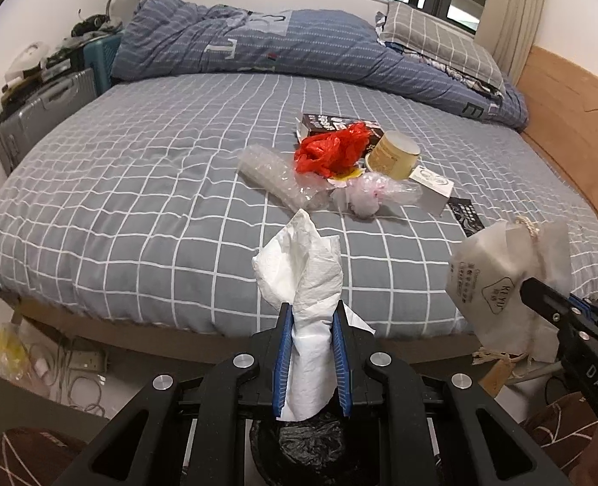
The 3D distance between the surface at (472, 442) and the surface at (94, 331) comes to 57.8 centimetres.
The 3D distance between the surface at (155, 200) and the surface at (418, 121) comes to 77.7 centimetres.
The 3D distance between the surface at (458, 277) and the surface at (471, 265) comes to 1.7 centimetres.
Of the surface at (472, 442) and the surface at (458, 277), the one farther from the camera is the surface at (458, 277).
